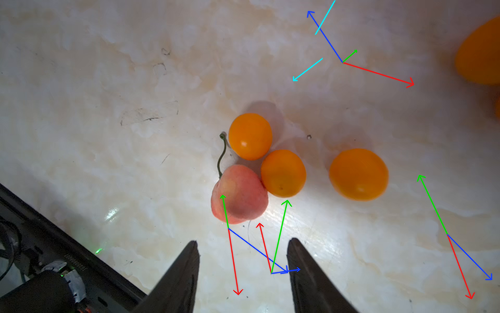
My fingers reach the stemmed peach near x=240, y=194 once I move 1 mm left, 10 mm up and 29 mm forward.
